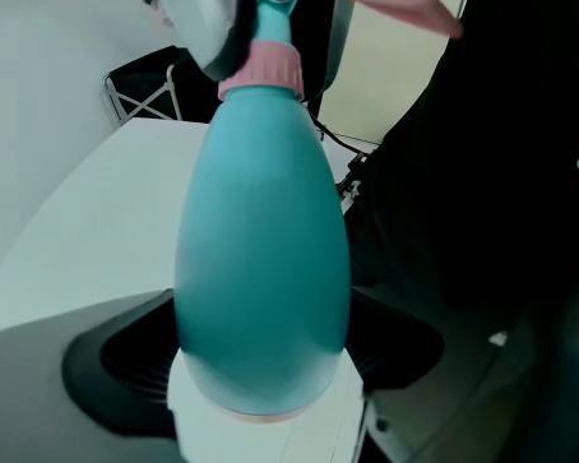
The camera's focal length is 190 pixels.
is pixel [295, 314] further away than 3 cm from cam Yep
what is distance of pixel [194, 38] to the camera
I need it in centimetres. I'd say 4.3 cm.
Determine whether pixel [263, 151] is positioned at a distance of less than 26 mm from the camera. Nope
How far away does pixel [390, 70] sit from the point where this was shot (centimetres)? 105.4 cm or so.
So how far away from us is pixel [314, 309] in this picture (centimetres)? That's 7.7 cm.
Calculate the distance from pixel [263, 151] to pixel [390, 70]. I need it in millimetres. Estimated: 1686 mm.
